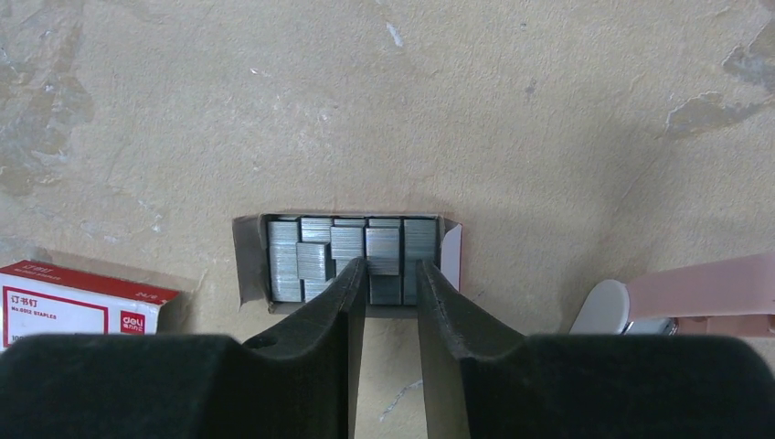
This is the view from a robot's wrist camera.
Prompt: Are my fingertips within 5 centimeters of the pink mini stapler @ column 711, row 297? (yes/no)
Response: no

